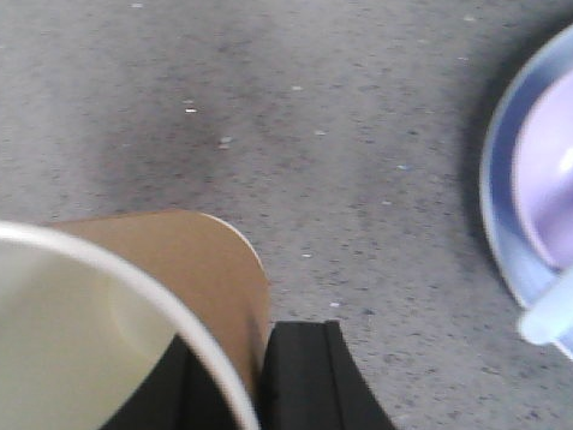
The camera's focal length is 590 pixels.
Between the spot at pixel 200,338 and the spot at pixel 282,221, the one lying at greater depth is the spot at pixel 282,221.
Between the spot at pixel 541,52 and the spot at pixel 227,258, the one lying at greater depth is the spot at pixel 541,52.
From the lens, the spot at pixel 334,159 is about 355mm away.
Along the camera's viewing axis, the spot at pixel 272,90 is 371mm out.
